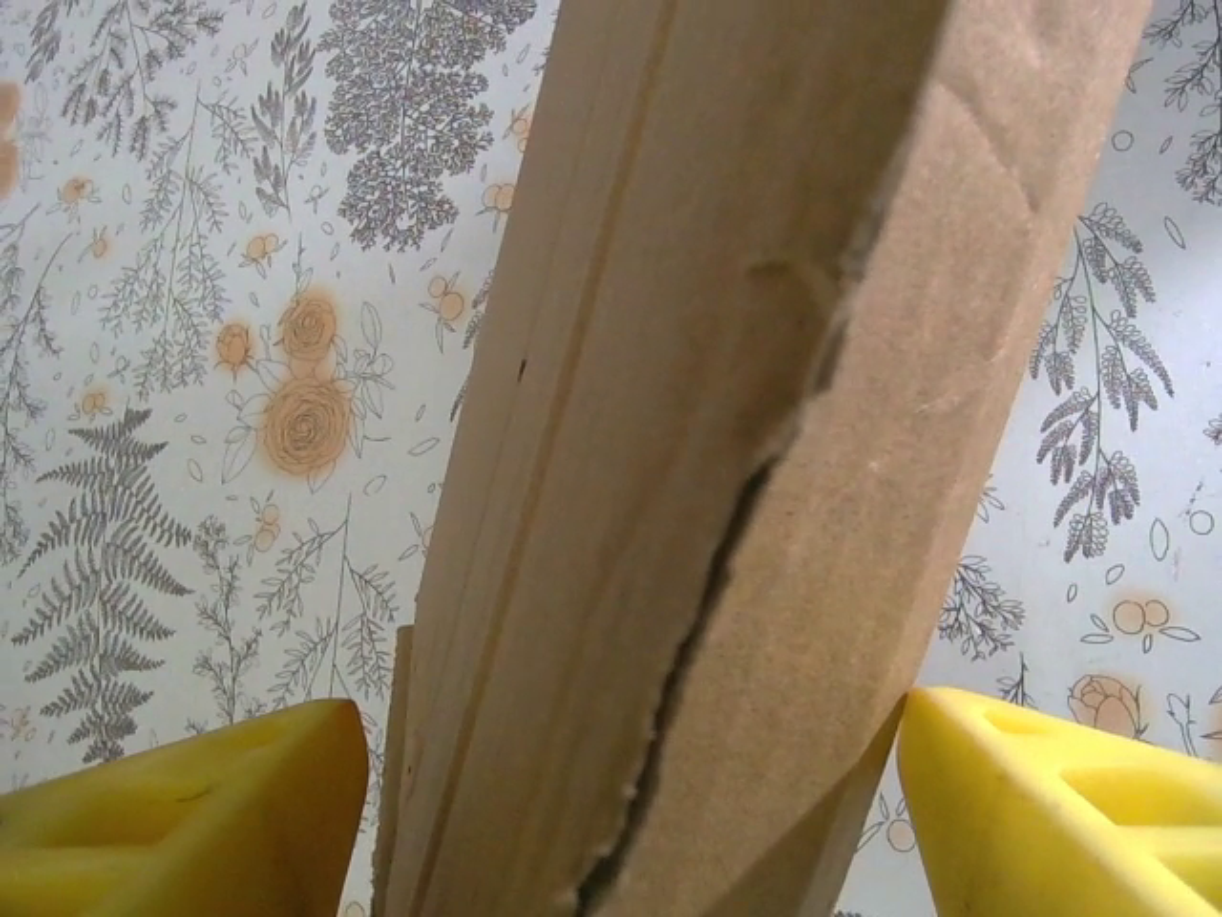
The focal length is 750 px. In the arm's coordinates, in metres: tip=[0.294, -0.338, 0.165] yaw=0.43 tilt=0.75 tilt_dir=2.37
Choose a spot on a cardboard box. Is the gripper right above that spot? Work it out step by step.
Cardboard box: pixel (694, 554)
Where the gripper would land: (631, 732)
Offset right in the image ≈ 0.015 m
Offset up in the image ≈ 0.018 m
Image right, in the arm's axes = (cos(yaw), sin(yaw)) = (cos(0.43), sin(0.43)) = (0.909, 0.417)
Image up, in the arm's axes = (-sin(yaw), cos(yaw)) = (-0.417, 0.909)
Move = offset right × image right + offset up × image up = 0.015 × (0.909, 0.417) + 0.018 × (-0.417, 0.909) = (0.006, 0.023) m
New position = tip + move = (0.294, -0.338) + (0.006, 0.023) = (0.300, -0.315) m
Length of the move = √(0.006² + 0.023²) = 0.024 m
Lined up (within 0.02 m)? 0.024 ≥ 0.02, so no
